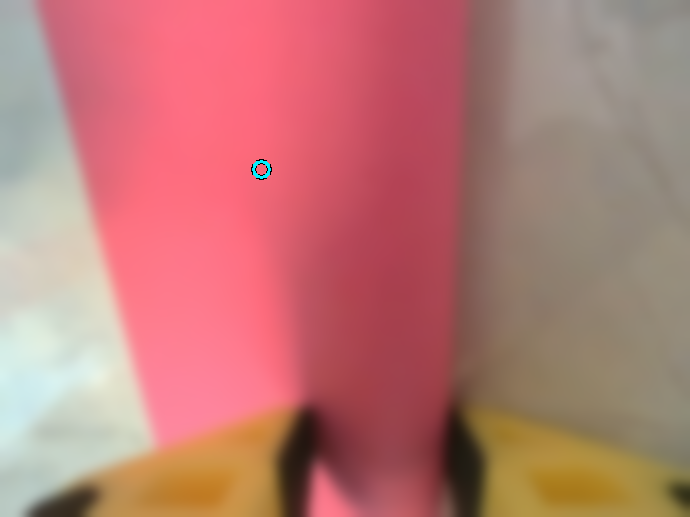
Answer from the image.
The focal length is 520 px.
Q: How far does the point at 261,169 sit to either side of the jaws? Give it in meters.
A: left: 0.020
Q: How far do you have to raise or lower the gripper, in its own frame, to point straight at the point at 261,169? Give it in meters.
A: up: 0.045
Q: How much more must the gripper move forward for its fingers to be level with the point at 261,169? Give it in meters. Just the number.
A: 0.014
